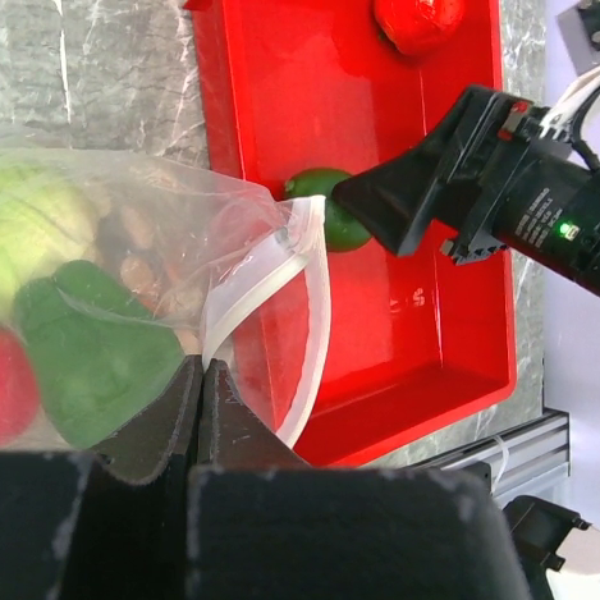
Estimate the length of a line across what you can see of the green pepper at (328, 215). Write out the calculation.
Actual span ~ 6.8 cm
Endpoints: (313, 169), (340, 251)
Span in the image = sqrt((340 - 313)**2 + (251 - 169)**2) = 86 px
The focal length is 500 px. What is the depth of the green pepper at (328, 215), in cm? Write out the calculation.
Depth = focal length * actual span / span in the image = 500 * 6.8 / 86 = 39.5 cm
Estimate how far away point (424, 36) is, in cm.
43.7
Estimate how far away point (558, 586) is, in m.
0.405
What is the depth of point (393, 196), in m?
0.314
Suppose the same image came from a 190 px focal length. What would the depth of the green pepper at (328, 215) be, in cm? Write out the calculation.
Depth = focal length * actual span / span in the image = 190 * 6.8 / 86 = 15.0 cm
